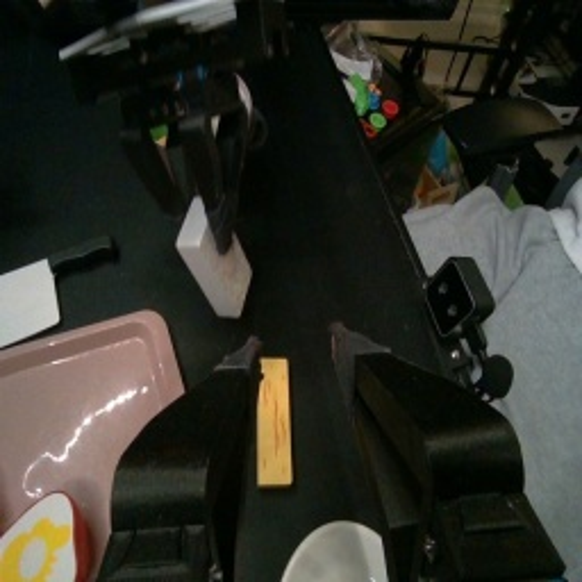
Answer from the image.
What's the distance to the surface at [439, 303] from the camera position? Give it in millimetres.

Looks like 318 millimetres.

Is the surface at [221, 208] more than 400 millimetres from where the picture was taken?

no

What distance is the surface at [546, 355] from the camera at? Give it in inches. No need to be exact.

19 inches, roughly.

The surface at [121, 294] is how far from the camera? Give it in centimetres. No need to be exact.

Approximately 30 centimetres.

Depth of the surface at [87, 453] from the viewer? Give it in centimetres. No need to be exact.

I'd say 25 centimetres.

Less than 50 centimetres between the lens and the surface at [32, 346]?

yes

